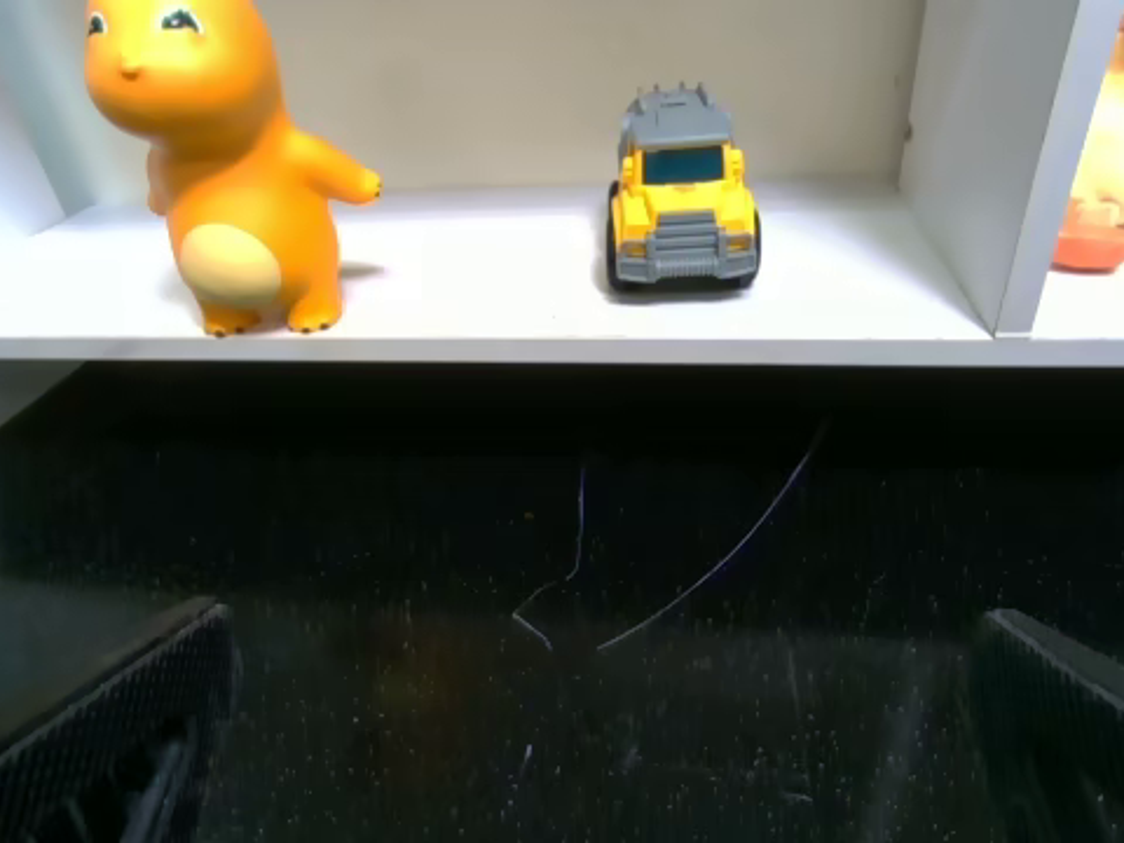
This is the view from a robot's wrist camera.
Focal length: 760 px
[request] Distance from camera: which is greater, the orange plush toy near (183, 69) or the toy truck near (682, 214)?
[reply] toy truck
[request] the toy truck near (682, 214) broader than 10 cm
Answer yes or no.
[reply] no
